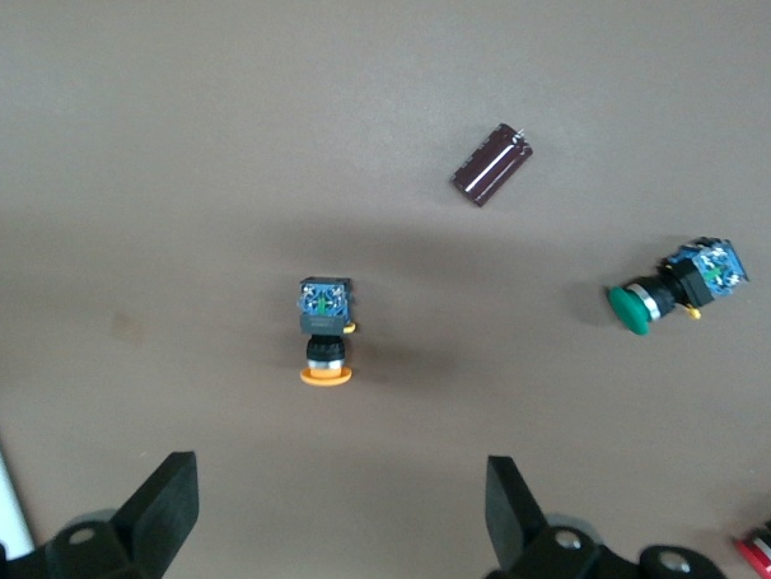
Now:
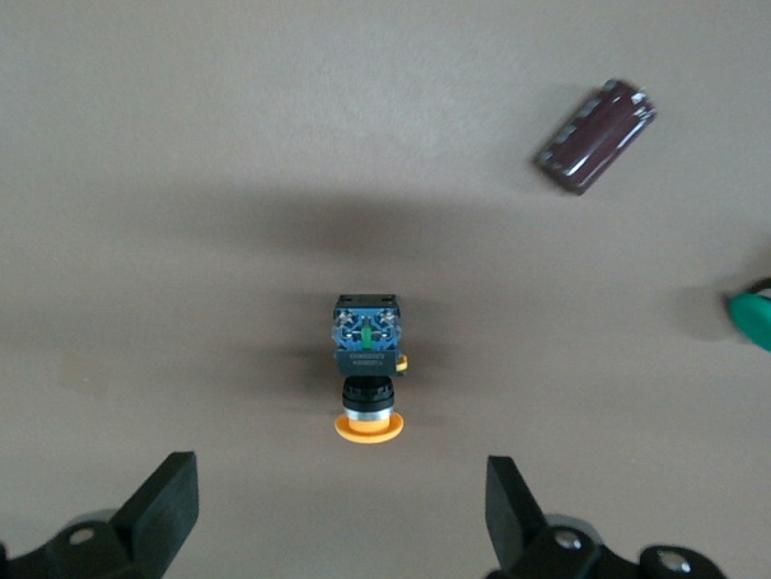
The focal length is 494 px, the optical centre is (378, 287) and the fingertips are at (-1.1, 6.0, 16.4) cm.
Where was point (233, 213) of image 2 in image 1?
[235, 214]
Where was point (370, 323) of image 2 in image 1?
[325, 296]
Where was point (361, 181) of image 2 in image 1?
[326, 193]
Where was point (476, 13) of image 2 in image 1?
[408, 75]
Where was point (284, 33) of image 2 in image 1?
[273, 88]
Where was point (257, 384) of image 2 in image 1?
[248, 342]
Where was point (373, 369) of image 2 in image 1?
[326, 329]
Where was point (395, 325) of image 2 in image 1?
[343, 298]
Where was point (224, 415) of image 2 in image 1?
[224, 365]
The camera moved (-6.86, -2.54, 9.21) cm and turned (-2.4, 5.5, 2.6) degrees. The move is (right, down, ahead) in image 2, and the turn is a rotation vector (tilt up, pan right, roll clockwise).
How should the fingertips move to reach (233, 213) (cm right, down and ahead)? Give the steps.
Same point in image 1: (235, 214)
Lens distortion: small
With the camera's turn undone = (235, 214) rotated by (2.4, -5.5, -2.6) degrees = (177, 198)
Parallax in x = 177 − 233 = -56 px
Pixels from centre = 177 − 378 = -201 px
Depth = (focal length × move right − pixels from centre × move ahead) ÷ parallax = (494 × (-6.86) − (-201) × 9.21) ÷ (-56) = (-3388.84 − (-1851.21)) ÷ (-56) = -1537.63 ÷ (-56) = 27.5 cm
Right of the camera = (x − centre x) × depth ÷ focal length = (233 − 378) × 27.5 ÷ 494 = -8.1 cm
Down from the camera = (y − centre y) × depth ÷ focal length = (213 − 287) × 27.5 ÷ 494 = -4.1 cm
Offset = (right, down, depth) − fingertips = (-8.1, -4.1, 27.5) − (-1.1, 6.0, 16.4) = (-7.0, -10.1, 11.1) cm
Between the fingers? no
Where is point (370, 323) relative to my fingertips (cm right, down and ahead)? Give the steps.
Same point in image 1: (325, 296)
Lens distortion: small
With the camera's turn undone = (325, 296) rotated by (2.4, -5.5, -2.6) degrees = (276, 279)
Parallax in x = 276 − 370 = -94 px
Pixels from centre = 276 − 378 = -102 px
Depth = (focal length × move right − pixels from centre × move ahead) ÷ parallax = (494 × (-6.86) − (-102) × 9.21) ÷ (-94) = (-3388.84 − (-939.42)) ÷ (-94) = -2449.42 ÷ (-94) = 26.1 cm
Right of the camera = (x − centre x) × depth ÷ focal length = (370 − 378) × 26.1 ÷ 494 = -0.4 cm
Down from the camera = (y − centre y) × depth ÷ focal length = (323 − 287) × 26.1 ÷ 494 = 1.9 cm
Offset = (right, down, depth) − fingertips = (-0.4, 1.9, 26.1) − (-1.1, 6.0, 16.4) = (0.7, -4.1, 9.7) cm
Between the fingers? no
